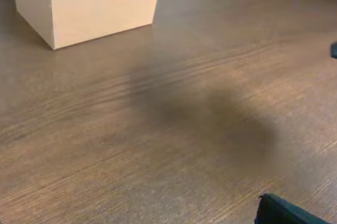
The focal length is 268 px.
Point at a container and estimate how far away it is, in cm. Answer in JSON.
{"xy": [89, 3], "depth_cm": 36.6}
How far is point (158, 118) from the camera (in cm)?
31.9
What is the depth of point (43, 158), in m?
0.259
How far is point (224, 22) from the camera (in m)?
0.525
